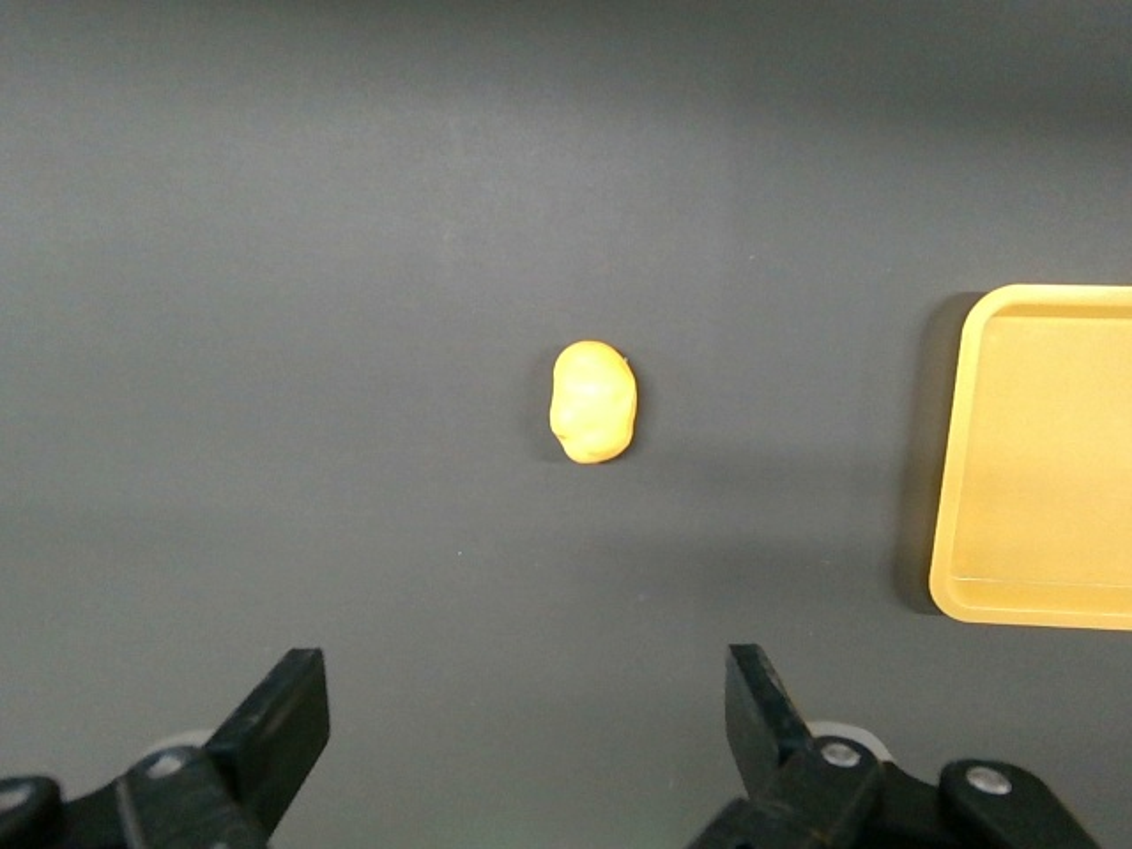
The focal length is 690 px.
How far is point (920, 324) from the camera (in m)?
0.519
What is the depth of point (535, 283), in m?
0.537
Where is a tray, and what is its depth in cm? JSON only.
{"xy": [1042, 458], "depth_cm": 52.5}
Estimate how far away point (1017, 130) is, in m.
0.488
